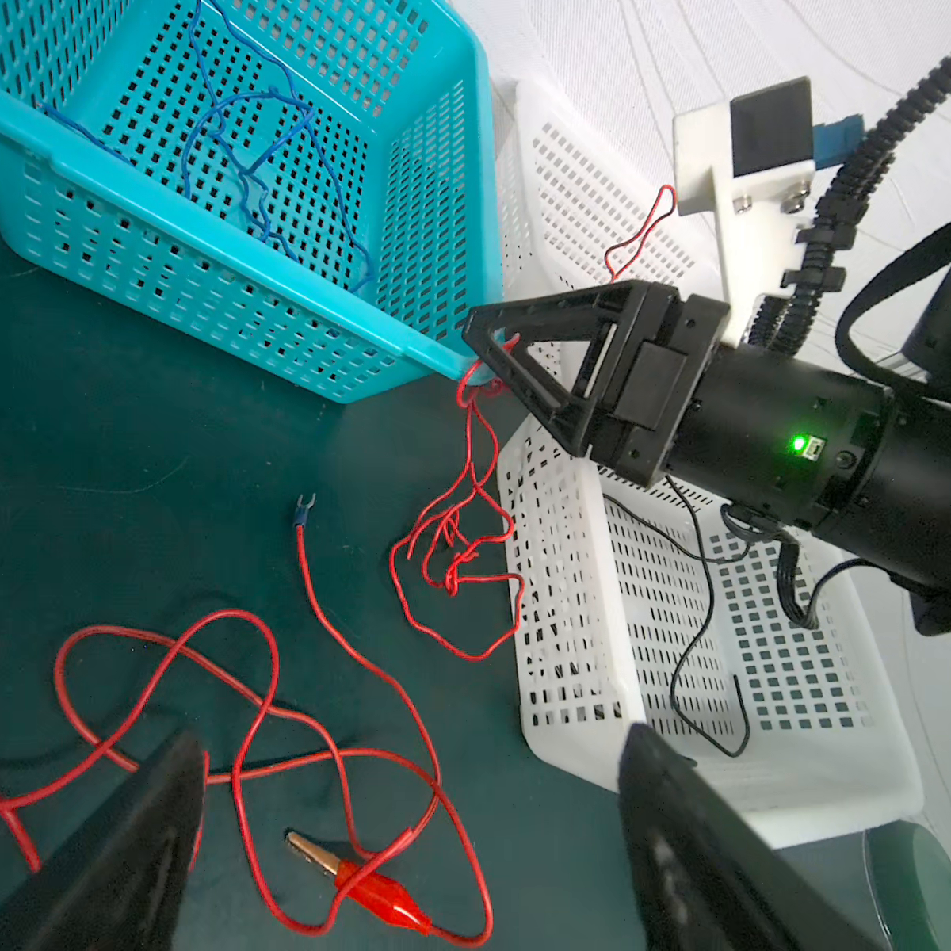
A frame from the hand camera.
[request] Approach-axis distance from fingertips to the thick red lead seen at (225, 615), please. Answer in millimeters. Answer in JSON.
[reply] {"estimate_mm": 125}
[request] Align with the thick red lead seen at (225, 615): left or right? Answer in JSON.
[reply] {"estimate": "left"}
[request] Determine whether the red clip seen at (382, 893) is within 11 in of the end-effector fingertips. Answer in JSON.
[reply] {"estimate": true}
